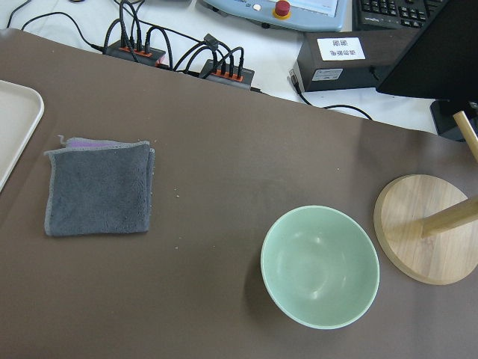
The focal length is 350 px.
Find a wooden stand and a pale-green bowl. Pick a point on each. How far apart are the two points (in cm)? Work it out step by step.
Wooden stand: at (426, 221), depth ≈ 45.7 cm
Pale-green bowl: at (319, 261), depth ≈ 42.8 cm
Offset in the image plane ≈ 15.5 cm
Depth offset = 45.7 − 42.8 = 2.9 cm
Total distance = √(offset in the image plane² + depth offset²) = √(15.5² + 2.9²) = 15.8 cm
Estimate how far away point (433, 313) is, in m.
0.430
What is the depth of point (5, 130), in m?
0.465
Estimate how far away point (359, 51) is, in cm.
62.2
